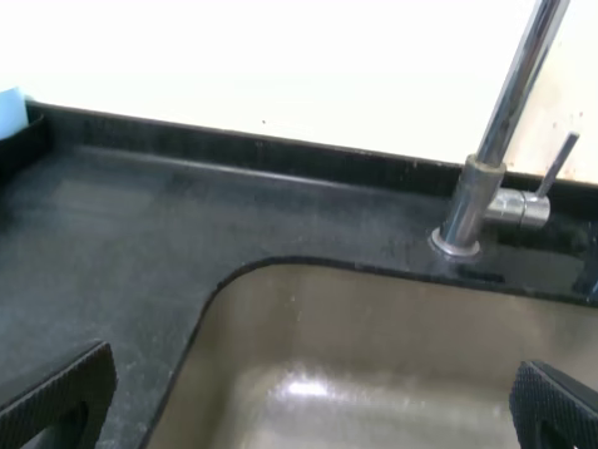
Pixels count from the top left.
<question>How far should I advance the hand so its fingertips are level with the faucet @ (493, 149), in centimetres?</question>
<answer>28.7 cm</answer>
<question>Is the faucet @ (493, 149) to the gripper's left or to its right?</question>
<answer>Right</answer>
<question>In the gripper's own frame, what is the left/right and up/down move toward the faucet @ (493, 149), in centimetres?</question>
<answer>15.6 cm right / 3.7 cm down</answer>
